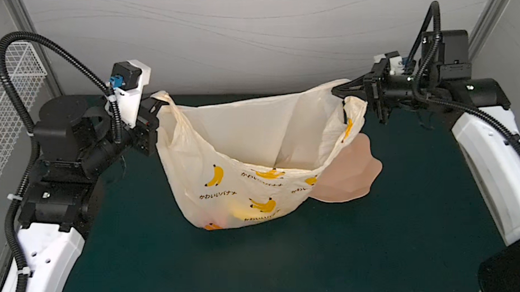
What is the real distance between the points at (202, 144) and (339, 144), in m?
0.24
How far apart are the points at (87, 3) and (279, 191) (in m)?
0.68
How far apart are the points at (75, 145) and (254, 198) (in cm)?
43.7
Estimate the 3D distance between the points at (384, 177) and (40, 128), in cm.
77.7
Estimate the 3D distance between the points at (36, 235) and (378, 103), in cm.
54.9
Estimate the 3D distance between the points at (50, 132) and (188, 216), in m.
0.41
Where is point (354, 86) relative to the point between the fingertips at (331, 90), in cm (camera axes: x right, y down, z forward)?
3.8, -0.7, -1.6
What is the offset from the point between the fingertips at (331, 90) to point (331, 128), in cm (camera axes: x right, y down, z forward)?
0.3, 7.0, 1.4
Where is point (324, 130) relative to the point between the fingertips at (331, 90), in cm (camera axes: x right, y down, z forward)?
-0.9, 7.5, 1.5
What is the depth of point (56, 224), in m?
0.48
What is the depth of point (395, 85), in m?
0.68
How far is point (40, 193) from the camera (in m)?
0.50
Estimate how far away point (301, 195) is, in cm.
83.5
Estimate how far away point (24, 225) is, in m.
0.48
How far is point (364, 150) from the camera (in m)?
1.06
